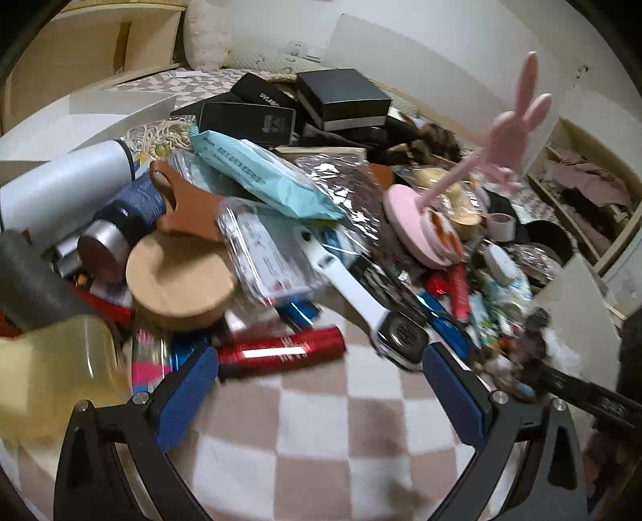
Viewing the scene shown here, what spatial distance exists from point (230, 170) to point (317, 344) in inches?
5.44

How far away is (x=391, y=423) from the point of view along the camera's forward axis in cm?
12.6

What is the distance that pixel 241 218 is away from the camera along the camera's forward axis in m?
0.15

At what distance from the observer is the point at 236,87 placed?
0.28m

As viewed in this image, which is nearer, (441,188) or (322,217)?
(322,217)

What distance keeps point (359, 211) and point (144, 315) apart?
0.578ft

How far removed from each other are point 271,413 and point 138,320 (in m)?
0.09

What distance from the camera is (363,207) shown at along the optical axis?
20.7 cm

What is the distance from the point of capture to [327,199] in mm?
202

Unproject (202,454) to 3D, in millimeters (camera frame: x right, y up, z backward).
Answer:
(-56, -87, -86)

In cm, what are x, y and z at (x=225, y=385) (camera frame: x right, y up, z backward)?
(-5.0, -6.0, -11.8)

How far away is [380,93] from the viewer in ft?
0.81

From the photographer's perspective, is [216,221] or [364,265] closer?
[216,221]

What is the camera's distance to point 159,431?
5.3 cm

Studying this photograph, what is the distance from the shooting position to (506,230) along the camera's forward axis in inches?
10.55

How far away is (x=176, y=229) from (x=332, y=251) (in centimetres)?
11.8

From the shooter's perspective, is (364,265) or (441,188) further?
(441,188)

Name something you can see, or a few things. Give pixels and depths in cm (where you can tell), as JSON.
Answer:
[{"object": "white wall", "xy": [421, 52]}, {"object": "low wooden cubby", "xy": [582, 192]}, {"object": "fluffy white pillow", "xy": [207, 35]}, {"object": "brown-and-white checkered blanket", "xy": [322, 448], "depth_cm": 10.7}]
